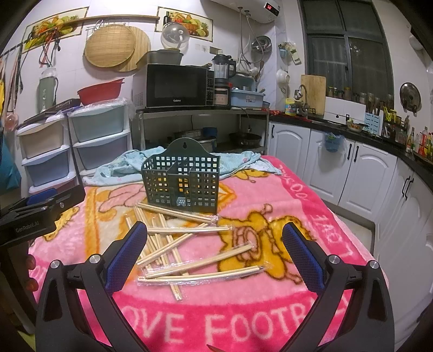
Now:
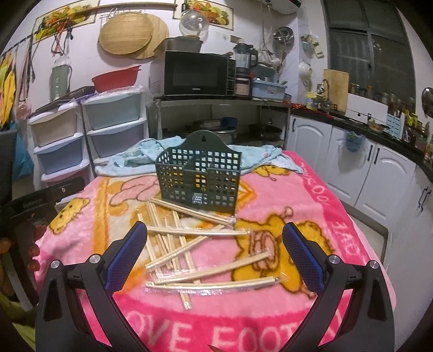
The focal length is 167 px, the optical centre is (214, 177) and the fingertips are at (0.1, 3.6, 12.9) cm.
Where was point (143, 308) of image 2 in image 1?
[135, 302]
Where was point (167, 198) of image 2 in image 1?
[153, 203]
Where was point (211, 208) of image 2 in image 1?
[194, 208]
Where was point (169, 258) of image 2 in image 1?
[158, 255]
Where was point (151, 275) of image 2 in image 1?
[142, 270]
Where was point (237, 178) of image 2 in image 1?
[216, 180]
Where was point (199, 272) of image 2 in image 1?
[187, 265]
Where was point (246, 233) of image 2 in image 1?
[229, 229]
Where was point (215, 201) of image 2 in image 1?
[197, 202]
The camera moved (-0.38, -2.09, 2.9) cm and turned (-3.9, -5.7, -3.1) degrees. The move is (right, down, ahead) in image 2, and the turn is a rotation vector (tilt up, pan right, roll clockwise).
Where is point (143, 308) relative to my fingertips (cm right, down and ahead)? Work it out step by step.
Same point in image 1: (135, 302)
Lens distortion: too large to triangulate
Depth ≈ 16.3 cm
Right of the camera ≈ -10.1 cm
Down from the camera ≈ 18.3 cm
Offset = (right, down, depth) - fingertips = (-10.1, 18.3, 16.3) - (0.1, 3.6, 12.9) = (-10.2, 14.7, 3.4) cm
Would the fingertips close on that exact spot? no
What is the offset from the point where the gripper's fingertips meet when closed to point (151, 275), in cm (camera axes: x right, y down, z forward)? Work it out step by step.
Same point in image 1: (142, 270)
Lens distortion: large, but it has little effect on this depth
Without the rotation = (142, 270) rotated by (3.9, 5.7, 3.1) degrees = (159, 249)
Parallax in y = 249 - 275 = -26 px
Pixels from centre = 249 - 177 = 72 px
Depth = (focal length × move down - pixels from centre × move ahead) / parallax = (167 × (-2.09) - 72 × 2.9) / (-26) = (-349.03 - 208.8) / (-26) = -557.83 / (-26) = 21.5 cm
Right of the camera ≈ -10.0 cm
Down from the camera ≈ 15.3 cm
Offset = (right, down, depth) - fingertips = (-10.0, 15.3, 21.5) - (0.1, 3.6, 12.9) = (-10.1, 11.7, 8.6) cm
Would the fingertips close on that exact spot? no
